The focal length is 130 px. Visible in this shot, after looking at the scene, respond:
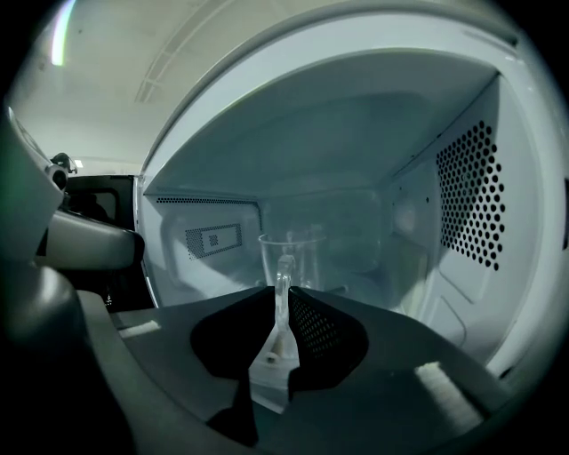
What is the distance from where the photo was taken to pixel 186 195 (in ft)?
0.629

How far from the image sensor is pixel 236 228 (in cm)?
31.9

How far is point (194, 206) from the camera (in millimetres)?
211

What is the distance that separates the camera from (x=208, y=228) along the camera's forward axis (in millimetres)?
244

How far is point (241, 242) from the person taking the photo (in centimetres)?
33.3

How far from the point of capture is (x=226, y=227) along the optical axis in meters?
0.287

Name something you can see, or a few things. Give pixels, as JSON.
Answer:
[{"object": "clear glass cup", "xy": [292, 258]}]

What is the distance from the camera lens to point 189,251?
206 mm
